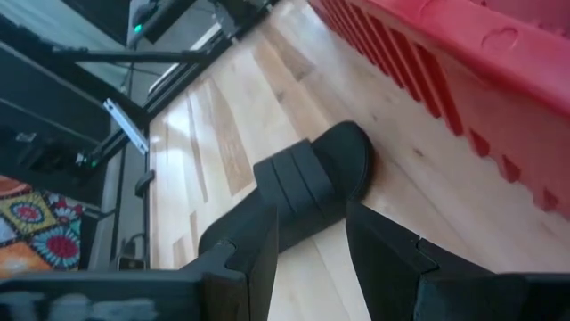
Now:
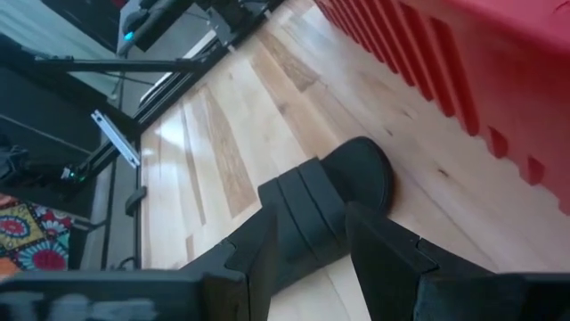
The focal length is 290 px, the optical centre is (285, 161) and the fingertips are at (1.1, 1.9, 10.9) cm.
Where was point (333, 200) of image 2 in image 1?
[320, 177]
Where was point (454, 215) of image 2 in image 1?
[426, 190]
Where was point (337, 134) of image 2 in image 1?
[328, 118]
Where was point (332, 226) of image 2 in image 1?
[318, 200]
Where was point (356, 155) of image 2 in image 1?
[343, 138]
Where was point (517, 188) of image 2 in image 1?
[486, 174]
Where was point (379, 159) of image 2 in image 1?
[363, 141]
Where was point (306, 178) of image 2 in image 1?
[297, 159]
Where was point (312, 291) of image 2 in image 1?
[301, 259]
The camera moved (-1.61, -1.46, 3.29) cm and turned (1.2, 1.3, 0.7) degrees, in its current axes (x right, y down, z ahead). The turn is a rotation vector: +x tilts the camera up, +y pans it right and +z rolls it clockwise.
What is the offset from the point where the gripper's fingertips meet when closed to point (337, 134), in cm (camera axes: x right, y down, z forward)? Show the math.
In image 1: (328, 118)
Lens distortion: small, but the shift is too small to rely on once the turn is undone
Estimated depth ~ 36.2 cm
Right of the camera = (x - centre x) * depth / focal length = (337 - 285) * 36.2 / 290 = 6.5 cm
Down from the camera = (y - centre y) * depth / focal length = (134 - 161) * 36.2 / 290 = -3.4 cm
From the fingertips = (right, down, depth) - fingertips = (6.5, -3.4, 36.2) - (1.1, 1.9, 10.9) = (5.4, -5.3, 25.3) cm
Would the fingertips close on that exact spot? no
